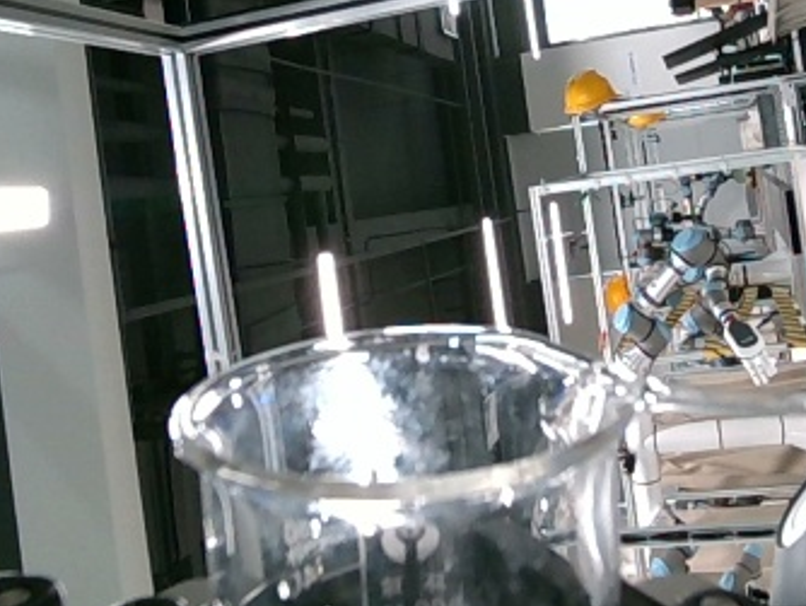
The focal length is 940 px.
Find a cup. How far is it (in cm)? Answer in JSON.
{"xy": [411, 484], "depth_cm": 8.9}
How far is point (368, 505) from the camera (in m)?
0.088
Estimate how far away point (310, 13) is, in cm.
134.0
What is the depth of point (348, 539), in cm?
8.9
